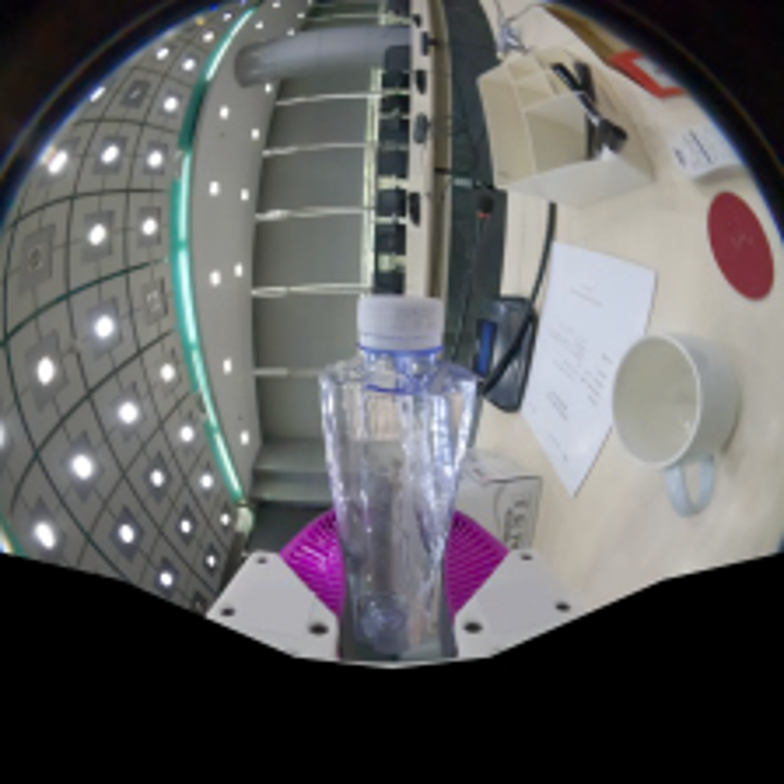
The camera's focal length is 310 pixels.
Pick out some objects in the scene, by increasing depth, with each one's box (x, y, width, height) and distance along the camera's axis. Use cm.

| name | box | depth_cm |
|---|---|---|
| white paper sheet | [522, 242, 132, 255] | 29.3 |
| white cardboard box | [455, 448, 87, 102] | 42.0 |
| black electronic device | [472, 298, 64, 115] | 51.0 |
| black electronic device | [378, 119, 32, 28] | 367.5 |
| black electronic device | [378, 150, 32, 28] | 383.6 |
| black electronic device | [374, 189, 32, 28] | 414.5 |
| black electronic device | [374, 224, 32, 32] | 431.7 |
| black electronic device | [374, 270, 32, 24] | 434.5 |

